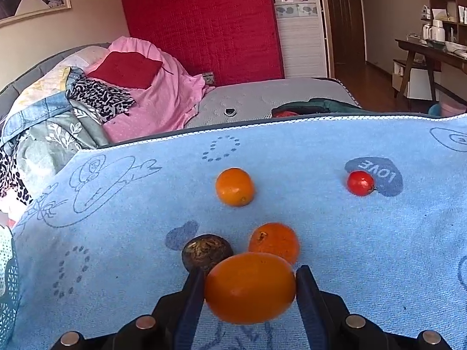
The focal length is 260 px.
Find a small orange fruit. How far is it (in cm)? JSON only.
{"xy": [235, 190], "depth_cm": 24.4}
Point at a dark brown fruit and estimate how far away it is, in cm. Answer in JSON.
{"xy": [205, 250], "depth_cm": 19.7}
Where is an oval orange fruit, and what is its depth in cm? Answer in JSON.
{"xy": [275, 238], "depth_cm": 18.7}
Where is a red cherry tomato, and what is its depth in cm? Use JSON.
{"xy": [360, 183], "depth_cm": 23.0}
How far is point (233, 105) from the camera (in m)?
1.586
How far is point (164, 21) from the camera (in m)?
2.372
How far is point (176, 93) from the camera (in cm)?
154.3
